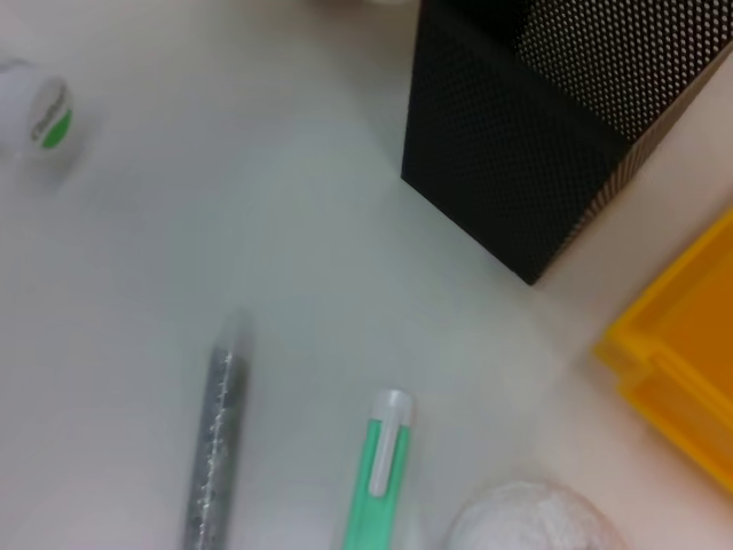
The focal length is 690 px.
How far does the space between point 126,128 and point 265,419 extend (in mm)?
136

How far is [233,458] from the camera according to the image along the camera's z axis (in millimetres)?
242

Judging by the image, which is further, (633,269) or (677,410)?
(633,269)

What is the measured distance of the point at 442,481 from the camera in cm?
24.4

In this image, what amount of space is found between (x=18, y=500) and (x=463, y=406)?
158mm

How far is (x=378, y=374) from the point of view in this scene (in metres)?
0.257

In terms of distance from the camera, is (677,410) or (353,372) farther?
(353,372)

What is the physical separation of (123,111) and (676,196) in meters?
0.231

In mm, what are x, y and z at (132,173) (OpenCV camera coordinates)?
(-98, -42, 284)

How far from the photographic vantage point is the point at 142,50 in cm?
30.4

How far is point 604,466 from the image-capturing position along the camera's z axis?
0.806 ft

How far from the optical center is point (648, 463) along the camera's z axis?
246 mm

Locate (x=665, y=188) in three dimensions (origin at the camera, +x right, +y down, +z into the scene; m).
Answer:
(0.118, -0.036, 0.284)

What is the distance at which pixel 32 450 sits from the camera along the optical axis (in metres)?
0.246

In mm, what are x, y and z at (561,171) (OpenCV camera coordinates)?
(53, -30, 198)

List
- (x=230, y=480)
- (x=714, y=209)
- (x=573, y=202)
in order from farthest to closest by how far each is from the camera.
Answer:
1. (x=714, y=209)
2. (x=230, y=480)
3. (x=573, y=202)

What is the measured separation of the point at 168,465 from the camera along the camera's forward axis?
0.245 meters

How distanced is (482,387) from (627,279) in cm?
7.2

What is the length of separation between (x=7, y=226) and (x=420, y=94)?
17.2 cm

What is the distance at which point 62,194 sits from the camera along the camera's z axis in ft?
0.921

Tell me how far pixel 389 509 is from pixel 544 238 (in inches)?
4.11

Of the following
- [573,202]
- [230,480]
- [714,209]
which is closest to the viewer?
[573,202]
